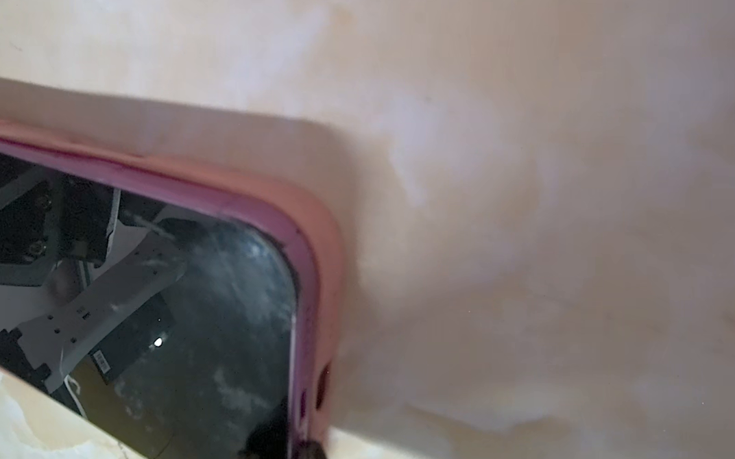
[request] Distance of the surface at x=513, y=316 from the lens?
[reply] 80 mm
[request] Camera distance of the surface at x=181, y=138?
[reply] 86 mm
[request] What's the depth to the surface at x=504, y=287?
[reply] 79 mm
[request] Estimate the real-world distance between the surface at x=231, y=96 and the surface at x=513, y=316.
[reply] 59 mm
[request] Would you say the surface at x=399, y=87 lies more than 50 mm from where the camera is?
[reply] Yes
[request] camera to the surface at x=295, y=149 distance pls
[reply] 80 mm
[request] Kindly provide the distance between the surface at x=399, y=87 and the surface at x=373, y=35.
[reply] 8 mm
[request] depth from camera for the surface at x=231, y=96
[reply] 79 mm
